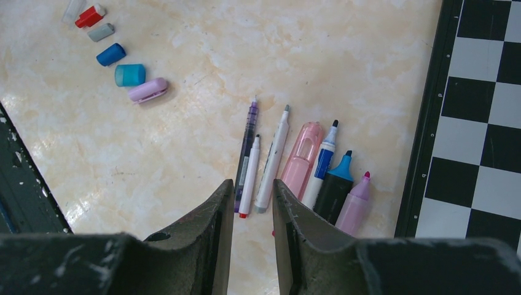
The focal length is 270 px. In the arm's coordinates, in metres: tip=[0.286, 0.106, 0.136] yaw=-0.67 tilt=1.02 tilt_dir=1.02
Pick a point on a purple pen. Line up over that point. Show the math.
Purple pen: pixel (248, 138)
Spot straight below the gripper: (280, 186)
Error right in the image ~ -0.031 m
Error up in the image ~ 0.048 m
Image right, in the arm's axes = (cos(yaw), sin(yaw)) = (cos(-0.67), sin(-0.67)) = (0.784, -0.621)
Image up, in the arm's axes = (-sin(yaw), cos(yaw)) = (0.621, 0.784)
Move = error right * image right + error up * image up = -0.031 * (0.784, -0.621) + 0.048 * (0.621, 0.784) = (0.006, 0.057) m
Target = tip + move = (0.286, 0.106) + (0.006, 0.057) = (0.292, 0.163) m
Length of the move = sqrt(0.006**2 + 0.057**2) = 0.057 m
Lined up before moving (within 0.02 m)? 0.057 >= 0.02, so no
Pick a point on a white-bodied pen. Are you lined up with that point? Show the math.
White-bodied pen: pixel (322, 161)
Spot straight below the gripper: (280, 186)
Error right in the image ~ 0.043 m
Error up in the image ~ 0.023 m
Image right, in the arm's axes = (cos(yaw), sin(yaw)) = (cos(-0.67), sin(-0.67)) = (0.784, -0.621)
Image up, in the arm's axes = (-sin(yaw), cos(yaw)) = (0.621, 0.784)
Move = error right * image right + error up * image up = 0.043 * (0.784, -0.621) + 0.023 * (0.621, 0.784) = (0.048, -0.009) m
Target = tip + move = (0.286, 0.106) + (0.048, -0.009) = (0.334, 0.097) m
Length of the move = sqrt(0.048**2 + (-0.009)**2) = 0.049 m
Lined up (within 0.02 m)? 0.049 >= 0.02, so no
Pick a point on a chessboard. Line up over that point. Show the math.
Chessboard: pixel (462, 192)
Spot straight below the gripper: (280, 186)
Error right in the image ~ 0.155 m
Error up in the image ~ -0.005 m
Image right, in the arm's axes = (cos(yaw), sin(yaw)) = (cos(-0.67), sin(-0.67)) = (0.784, -0.621)
Image up, in the arm's axes = (-sin(yaw), cos(yaw)) = (0.621, 0.784)
Move = error right * image right + error up * image up = 0.155 * (0.784, -0.621) + (-0.005) * (0.621, 0.784) = (0.118, -0.100) m
Target = tip + move = (0.286, 0.106) + (0.118, -0.100) = (0.404, 0.006) m
Length of the move = sqrt(0.118**2 + (-0.100)**2) = 0.155 m
Lined up before moving (within 0.02 m)? 0.155 >= 0.02, so no
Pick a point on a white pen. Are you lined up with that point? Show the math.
White pen: pixel (279, 137)
Spot straight below the gripper: (280, 186)
Error right in the image ~ 0.001 m
Error up in the image ~ 0.047 m
Image right, in the arm's axes = (cos(yaw), sin(yaw)) = (cos(-0.67), sin(-0.67)) = (0.784, -0.621)
Image up, in the arm's axes = (-sin(yaw), cos(yaw)) = (0.621, 0.784)
Move = error right * image right + error up * image up = 0.001 * (0.784, -0.621) + 0.047 * (0.621, 0.784) = (0.030, 0.036) m
Target = tip + move = (0.286, 0.106) + (0.030, 0.036) = (0.316, 0.142) m
Length of the move = sqrt(0.030**2 + 0.036**2) = 0.047 m
Lined up (within 0.02 m)? 0.047 >= 0.02, so no
